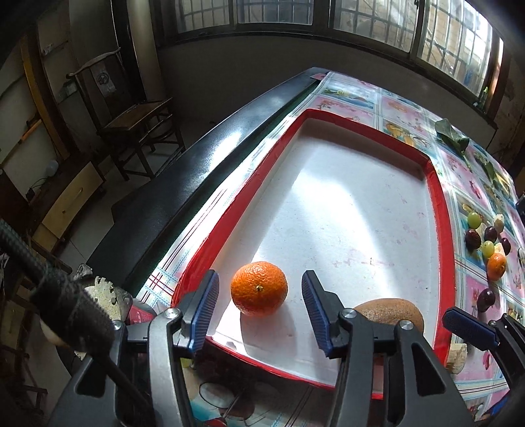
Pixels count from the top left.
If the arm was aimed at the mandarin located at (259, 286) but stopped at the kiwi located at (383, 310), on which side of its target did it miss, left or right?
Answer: right
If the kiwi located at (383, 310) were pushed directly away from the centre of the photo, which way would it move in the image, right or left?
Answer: right
